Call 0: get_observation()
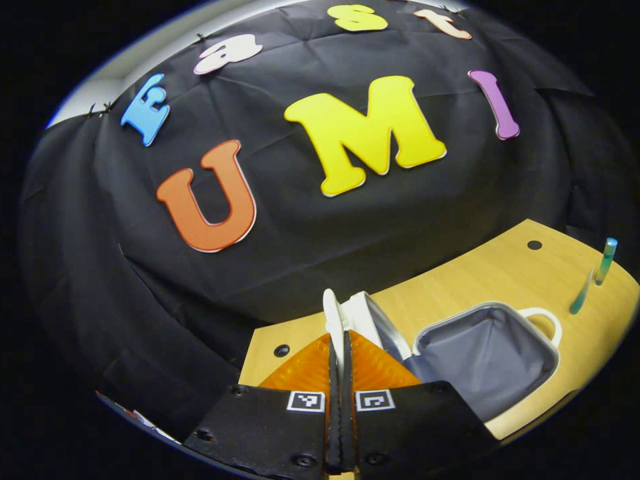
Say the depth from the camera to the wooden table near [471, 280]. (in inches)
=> Maybe 17.6 in.
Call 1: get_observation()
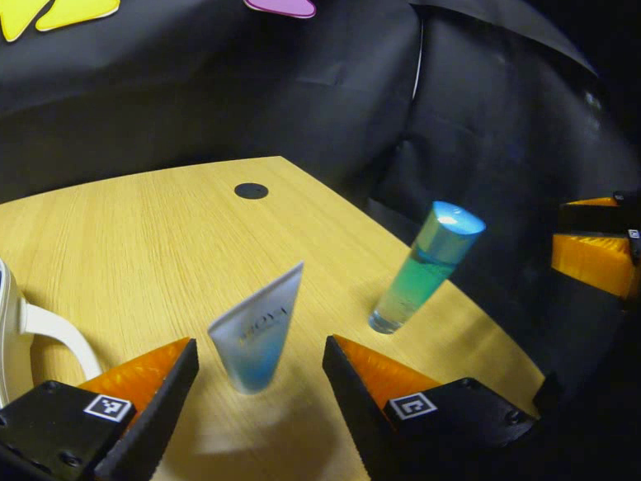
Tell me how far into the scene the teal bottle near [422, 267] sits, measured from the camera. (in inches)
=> It's 7.3 in away.
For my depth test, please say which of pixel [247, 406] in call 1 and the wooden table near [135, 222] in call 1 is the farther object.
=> The more distant is the wooden table near [135, 222] in call 1.
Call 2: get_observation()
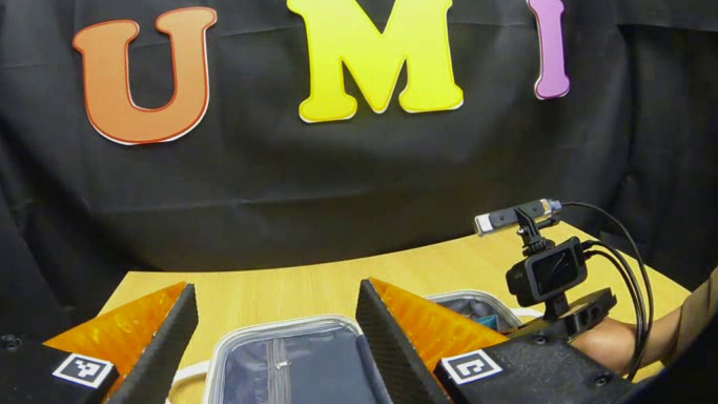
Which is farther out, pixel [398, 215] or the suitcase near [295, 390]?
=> Pixel [398, 215], I'd say.
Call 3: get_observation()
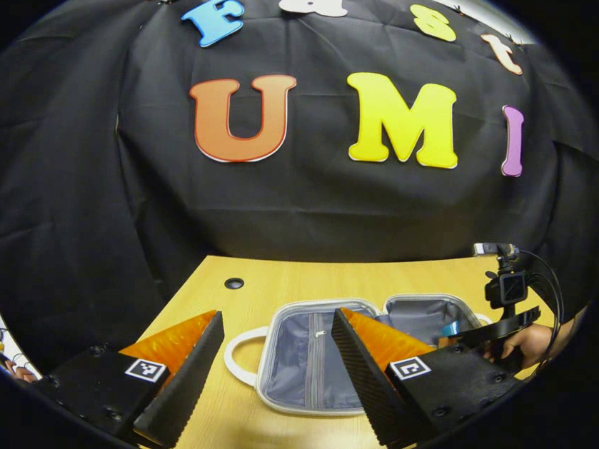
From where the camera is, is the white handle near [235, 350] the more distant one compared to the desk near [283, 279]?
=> no
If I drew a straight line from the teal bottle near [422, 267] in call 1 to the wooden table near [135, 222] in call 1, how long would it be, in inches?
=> About 12.8 in.
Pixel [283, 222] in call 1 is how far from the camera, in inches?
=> Approximately 13.5 in.
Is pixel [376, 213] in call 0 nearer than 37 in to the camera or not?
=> yes
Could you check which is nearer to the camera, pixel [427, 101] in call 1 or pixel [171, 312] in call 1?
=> Going with pixel [171, 312] in call 1.
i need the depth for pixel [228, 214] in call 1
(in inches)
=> About 12.9 in.
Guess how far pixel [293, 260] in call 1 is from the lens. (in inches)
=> Somewhere near 11.4 in.
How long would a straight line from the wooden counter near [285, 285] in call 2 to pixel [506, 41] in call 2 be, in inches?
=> Around 29.3 in.
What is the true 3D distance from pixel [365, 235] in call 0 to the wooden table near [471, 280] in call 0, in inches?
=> Best guess: 12.7 in.
